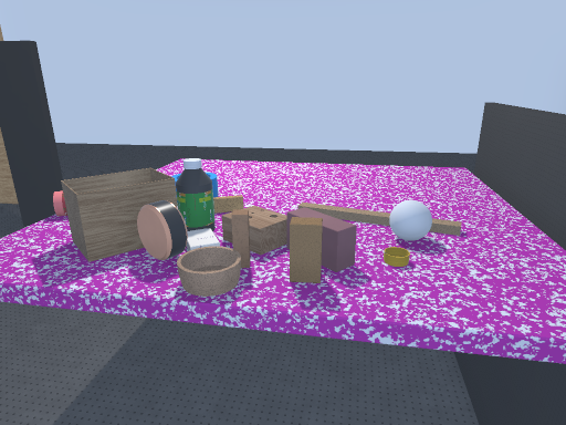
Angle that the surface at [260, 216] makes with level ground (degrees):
0
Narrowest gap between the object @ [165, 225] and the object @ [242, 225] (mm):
68
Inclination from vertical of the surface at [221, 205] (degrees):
0
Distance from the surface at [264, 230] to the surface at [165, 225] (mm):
144
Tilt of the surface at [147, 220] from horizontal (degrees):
90
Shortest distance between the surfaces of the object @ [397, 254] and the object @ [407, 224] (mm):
45
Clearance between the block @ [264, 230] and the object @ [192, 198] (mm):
41
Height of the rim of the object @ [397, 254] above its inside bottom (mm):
11
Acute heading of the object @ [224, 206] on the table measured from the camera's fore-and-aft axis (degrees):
73
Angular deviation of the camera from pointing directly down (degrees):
71
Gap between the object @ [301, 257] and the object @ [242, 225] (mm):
60
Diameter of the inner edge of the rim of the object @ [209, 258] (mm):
72
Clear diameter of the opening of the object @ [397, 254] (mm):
34
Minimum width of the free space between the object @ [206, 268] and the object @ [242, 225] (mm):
5
